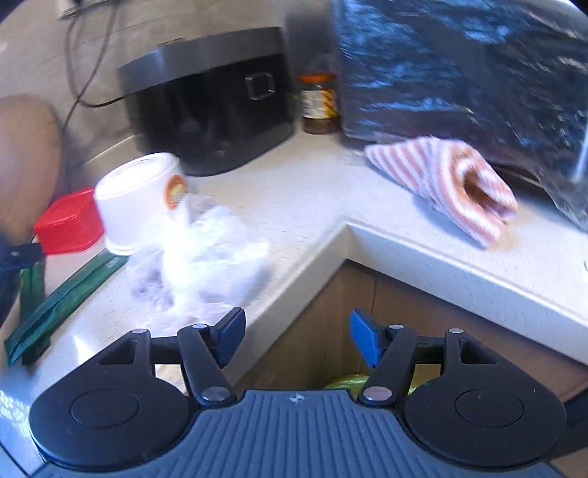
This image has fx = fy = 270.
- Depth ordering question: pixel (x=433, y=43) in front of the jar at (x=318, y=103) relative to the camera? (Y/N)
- Y
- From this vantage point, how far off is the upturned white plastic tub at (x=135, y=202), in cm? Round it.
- 25 centimeters
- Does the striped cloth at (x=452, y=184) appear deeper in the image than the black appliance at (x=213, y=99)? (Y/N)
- N
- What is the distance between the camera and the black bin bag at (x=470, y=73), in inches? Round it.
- 8 inches
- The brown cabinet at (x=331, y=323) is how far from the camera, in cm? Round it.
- 34 centimeters
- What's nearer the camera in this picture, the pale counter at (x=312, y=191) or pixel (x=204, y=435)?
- pixel (x=204, y=435)
